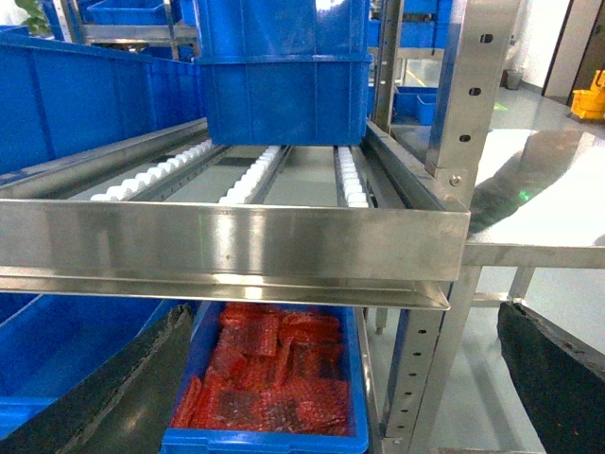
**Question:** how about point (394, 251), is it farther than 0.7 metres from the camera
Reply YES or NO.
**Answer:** NO

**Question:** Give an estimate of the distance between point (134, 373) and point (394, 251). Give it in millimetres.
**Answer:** 283 millimetres

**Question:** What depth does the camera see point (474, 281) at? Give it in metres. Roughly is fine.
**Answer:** 0.56 metres

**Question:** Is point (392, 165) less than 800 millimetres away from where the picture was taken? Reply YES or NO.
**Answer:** YES

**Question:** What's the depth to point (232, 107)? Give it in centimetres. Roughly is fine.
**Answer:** 77 centimetres

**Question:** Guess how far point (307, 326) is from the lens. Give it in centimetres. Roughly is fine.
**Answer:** 91 centimetres

